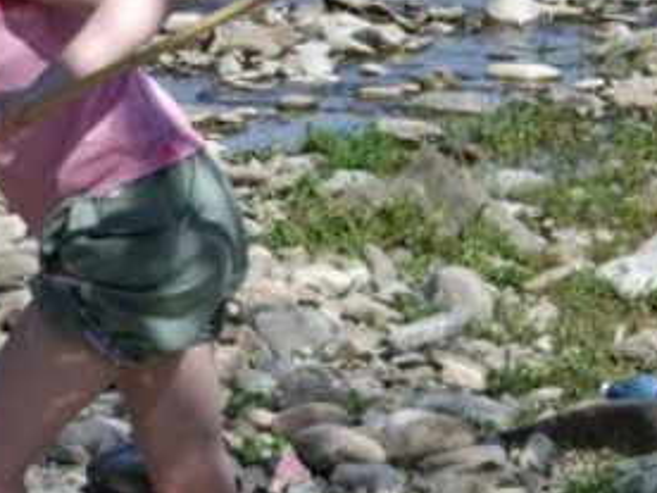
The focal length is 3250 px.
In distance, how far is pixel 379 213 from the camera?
868 cm

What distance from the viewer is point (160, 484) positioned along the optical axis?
15.9 feet

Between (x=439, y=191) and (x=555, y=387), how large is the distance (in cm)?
151

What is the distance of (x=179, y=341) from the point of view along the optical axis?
15.3 feet

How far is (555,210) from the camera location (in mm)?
9012

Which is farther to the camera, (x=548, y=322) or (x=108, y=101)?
(x=548, y=322)

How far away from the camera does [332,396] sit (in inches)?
280

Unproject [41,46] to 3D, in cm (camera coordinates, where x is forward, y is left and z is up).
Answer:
(463, 41, 29)

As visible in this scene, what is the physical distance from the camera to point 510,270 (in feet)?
27.3

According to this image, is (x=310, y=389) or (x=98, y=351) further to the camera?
(x=310, y=389)

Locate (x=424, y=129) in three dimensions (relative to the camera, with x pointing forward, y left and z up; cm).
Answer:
(996, -29, 36)

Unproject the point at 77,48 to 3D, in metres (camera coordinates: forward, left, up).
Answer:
(4.41, 0.34, 0.27)

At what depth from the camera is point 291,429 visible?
6.85m

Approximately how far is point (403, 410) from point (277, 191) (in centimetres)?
215

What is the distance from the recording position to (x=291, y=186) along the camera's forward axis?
9.09 metres

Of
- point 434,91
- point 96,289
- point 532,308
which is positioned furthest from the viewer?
point 434,91

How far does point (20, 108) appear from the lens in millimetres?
4468

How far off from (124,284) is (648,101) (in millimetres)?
5982

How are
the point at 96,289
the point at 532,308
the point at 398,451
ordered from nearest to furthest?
the point at 96,289, the point at 398,451, the point at 532,308

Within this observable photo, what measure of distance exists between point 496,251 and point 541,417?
5.17ft

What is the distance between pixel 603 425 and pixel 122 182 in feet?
7.46

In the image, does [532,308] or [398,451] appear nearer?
[398,451]

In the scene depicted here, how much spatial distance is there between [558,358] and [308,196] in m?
1.54
